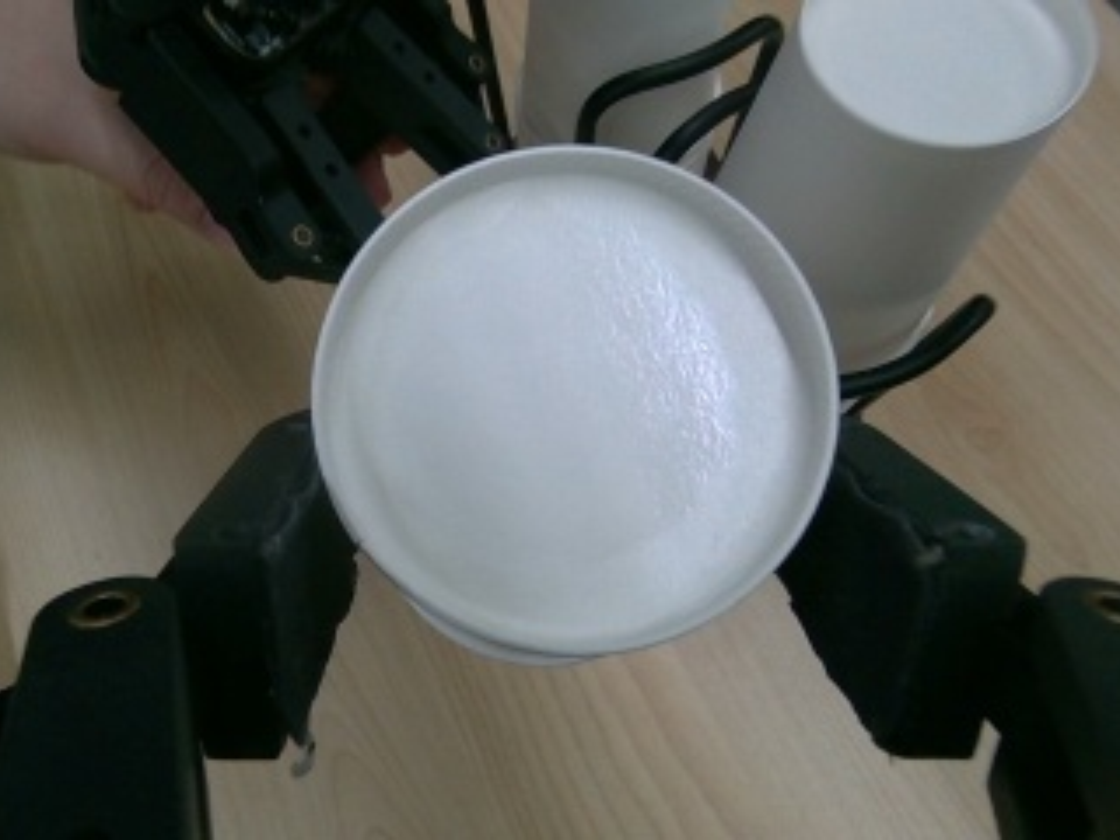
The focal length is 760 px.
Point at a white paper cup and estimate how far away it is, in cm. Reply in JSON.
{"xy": [575, 400], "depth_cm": 8.4}
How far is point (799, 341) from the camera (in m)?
0.09
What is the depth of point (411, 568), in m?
0.08
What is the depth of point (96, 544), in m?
0.32
